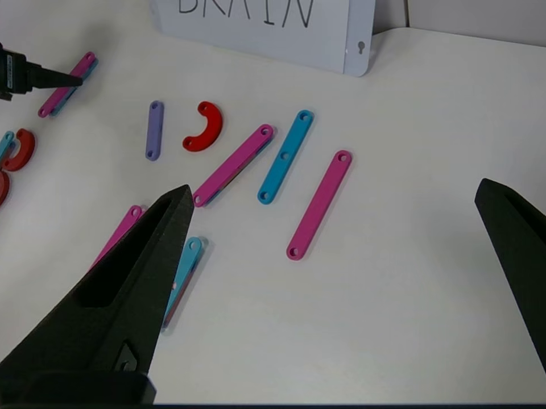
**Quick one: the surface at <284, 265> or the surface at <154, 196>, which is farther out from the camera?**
The surface at <154, 196>

